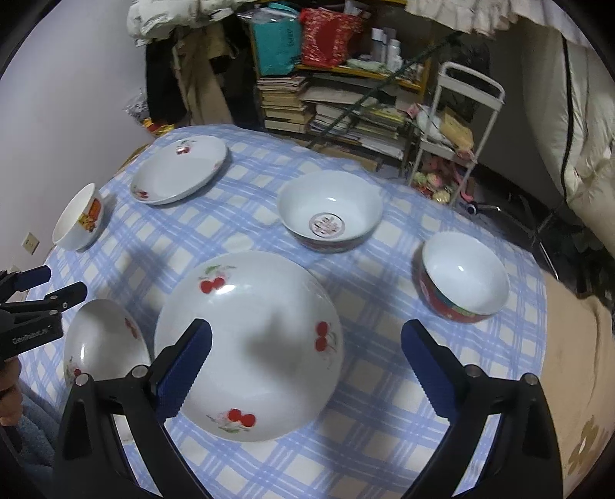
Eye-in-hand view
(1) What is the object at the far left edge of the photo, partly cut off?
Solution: It is part of a black robotic arm or gripper.
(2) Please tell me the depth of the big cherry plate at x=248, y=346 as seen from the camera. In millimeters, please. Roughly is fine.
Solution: About 217 millimetres.
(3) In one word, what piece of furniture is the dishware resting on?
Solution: Table
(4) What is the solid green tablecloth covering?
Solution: The tablecloth isn't solid green; it has a blue and white checked pattern, and it covers the table.
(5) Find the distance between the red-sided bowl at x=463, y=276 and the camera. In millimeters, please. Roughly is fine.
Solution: Somewhere near 248 millimetres.
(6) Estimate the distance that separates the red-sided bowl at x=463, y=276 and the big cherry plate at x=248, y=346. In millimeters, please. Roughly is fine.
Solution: roughly 263 millimetres
